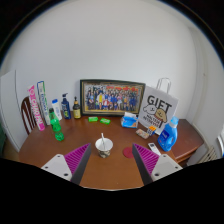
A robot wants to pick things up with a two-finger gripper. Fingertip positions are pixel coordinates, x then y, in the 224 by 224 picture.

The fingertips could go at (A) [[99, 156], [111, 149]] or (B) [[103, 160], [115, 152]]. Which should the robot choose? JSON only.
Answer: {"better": "A", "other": "misses"}

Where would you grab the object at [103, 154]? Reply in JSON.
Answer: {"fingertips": [[96, 152], [111, 152]]}

